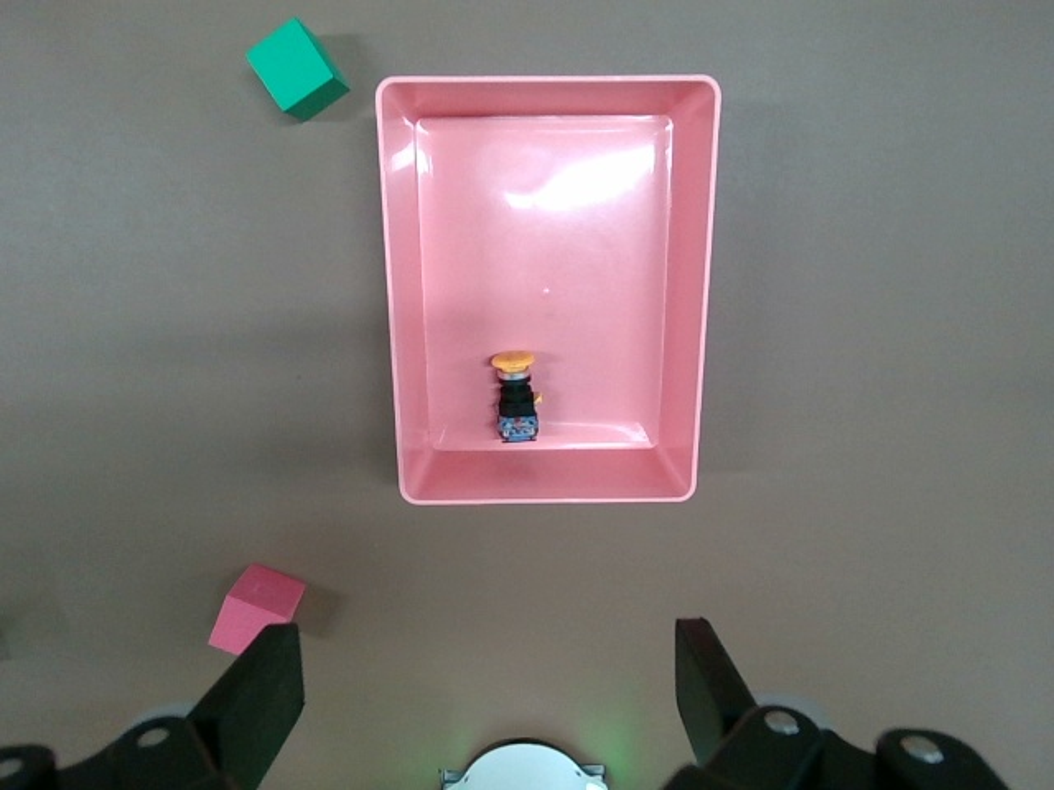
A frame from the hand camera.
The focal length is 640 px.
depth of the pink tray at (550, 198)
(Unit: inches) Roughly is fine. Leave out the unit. 22
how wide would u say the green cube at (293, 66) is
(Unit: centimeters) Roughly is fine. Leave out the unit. 5
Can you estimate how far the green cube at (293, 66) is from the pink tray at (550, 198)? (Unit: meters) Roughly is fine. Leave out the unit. 0.22
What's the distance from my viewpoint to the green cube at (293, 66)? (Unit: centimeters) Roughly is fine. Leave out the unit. 48
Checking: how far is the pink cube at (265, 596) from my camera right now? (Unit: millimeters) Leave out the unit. 615
